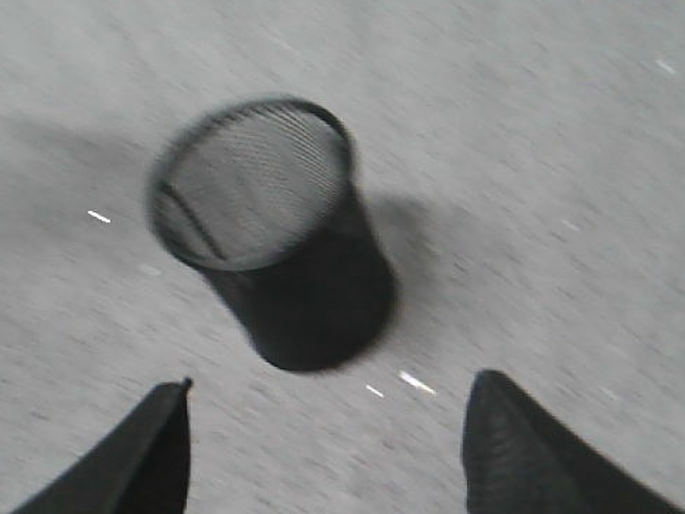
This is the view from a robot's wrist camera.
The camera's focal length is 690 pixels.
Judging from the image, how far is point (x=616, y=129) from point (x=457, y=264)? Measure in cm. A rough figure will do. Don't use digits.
Eleven centimetres
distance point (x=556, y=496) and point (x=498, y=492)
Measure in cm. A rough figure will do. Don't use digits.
Two centimetres
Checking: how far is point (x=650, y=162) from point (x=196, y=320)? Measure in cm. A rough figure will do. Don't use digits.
Twenty-five centimetres
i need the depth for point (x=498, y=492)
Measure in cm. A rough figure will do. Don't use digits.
Ten centimetres
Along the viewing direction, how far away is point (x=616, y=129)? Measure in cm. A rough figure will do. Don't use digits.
Thirty-seven centimetres
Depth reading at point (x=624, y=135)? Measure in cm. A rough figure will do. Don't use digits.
Thirty-seven centimetres
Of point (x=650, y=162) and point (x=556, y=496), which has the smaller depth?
Point (x=556, y=496)
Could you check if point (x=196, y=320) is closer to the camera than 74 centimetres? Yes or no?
Yes
